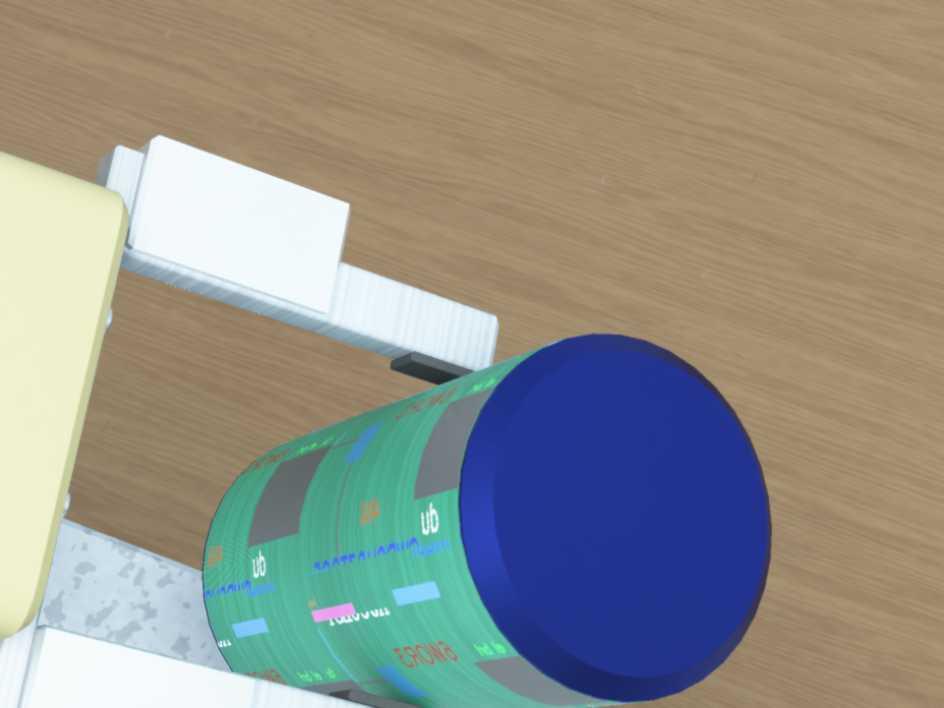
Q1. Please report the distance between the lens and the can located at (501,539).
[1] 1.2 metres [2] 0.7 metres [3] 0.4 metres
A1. [3] 0.4 metres

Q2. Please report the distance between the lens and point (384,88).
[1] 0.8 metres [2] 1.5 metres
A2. [2] 1.5 metres

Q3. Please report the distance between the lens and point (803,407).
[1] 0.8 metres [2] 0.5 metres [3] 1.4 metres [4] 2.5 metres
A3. [3] 1.4 metres

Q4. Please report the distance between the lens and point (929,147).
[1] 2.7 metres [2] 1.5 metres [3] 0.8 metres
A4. [2] 1.5 metres

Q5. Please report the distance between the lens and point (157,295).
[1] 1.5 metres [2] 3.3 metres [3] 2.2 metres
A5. [1] 1.5 metres

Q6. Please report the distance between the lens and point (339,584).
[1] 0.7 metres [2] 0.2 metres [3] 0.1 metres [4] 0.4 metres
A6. [4] 0.4 metres

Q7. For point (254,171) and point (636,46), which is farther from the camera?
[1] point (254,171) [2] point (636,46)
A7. [2] point (636,46)

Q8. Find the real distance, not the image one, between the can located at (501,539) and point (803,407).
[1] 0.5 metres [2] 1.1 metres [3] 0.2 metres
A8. [2] 1.1 metres

